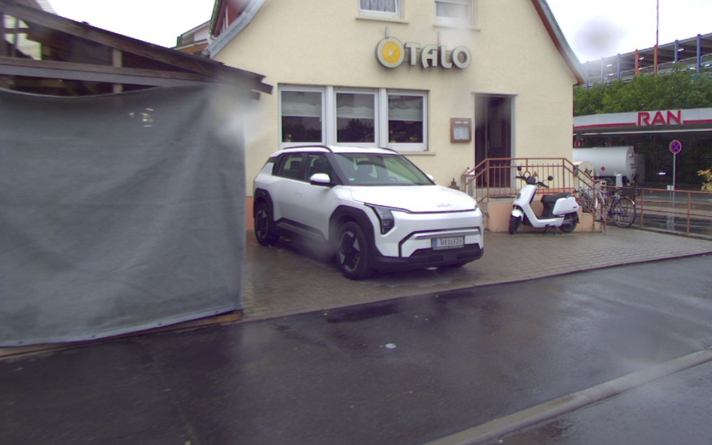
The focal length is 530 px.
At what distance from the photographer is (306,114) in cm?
1100

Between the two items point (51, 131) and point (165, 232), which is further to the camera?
point (165, 232)

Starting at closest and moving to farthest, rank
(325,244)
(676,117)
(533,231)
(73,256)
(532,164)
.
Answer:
(73,256), (325,244), (533,231), (532,164), (676,117)

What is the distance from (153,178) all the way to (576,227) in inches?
370

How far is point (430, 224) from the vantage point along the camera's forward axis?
6.13 m

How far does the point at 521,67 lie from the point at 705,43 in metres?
56.7

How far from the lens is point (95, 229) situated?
13.4 feet

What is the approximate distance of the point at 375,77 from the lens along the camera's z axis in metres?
11.0

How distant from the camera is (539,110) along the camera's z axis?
1240 centimetres

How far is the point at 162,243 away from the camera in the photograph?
14.0ft

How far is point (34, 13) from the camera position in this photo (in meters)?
4.38

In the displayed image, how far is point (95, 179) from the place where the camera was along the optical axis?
4.06 metres

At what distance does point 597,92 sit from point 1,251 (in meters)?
62.3

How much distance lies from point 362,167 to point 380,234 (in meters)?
2.40

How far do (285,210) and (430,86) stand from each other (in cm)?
511

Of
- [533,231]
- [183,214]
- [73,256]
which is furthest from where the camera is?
[533,231]

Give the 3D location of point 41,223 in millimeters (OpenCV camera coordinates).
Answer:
(-2274, -2, 3942)

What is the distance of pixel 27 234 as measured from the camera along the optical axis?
3896 mm

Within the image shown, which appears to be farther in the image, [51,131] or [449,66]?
[449,66]

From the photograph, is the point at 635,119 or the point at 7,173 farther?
the point at 635,119

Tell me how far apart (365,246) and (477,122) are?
9123 millimetres

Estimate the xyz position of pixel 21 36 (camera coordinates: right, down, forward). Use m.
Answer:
(-2.54, -1.37, 4.05)

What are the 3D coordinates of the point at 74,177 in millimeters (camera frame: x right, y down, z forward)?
(-2074, -323, 3993)
